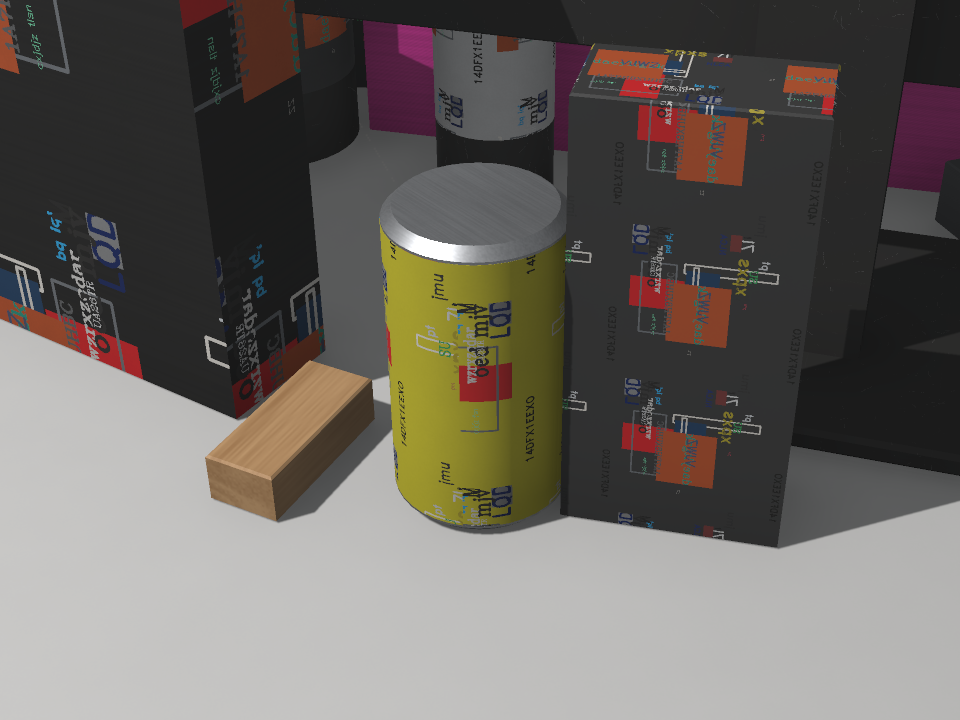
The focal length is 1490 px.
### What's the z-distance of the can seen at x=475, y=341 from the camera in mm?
I'd say 499 millimetres.

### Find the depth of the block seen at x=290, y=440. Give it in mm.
563 millimetres, roughly.

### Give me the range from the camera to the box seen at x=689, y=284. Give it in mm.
Close to 487 millimetres.

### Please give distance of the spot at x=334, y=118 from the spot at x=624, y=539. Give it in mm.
~339 millimetres

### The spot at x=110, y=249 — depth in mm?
Roughly 600 millimetres from the viewpoint.

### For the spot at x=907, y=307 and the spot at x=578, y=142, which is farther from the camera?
It's the spot at x=907, y=307.

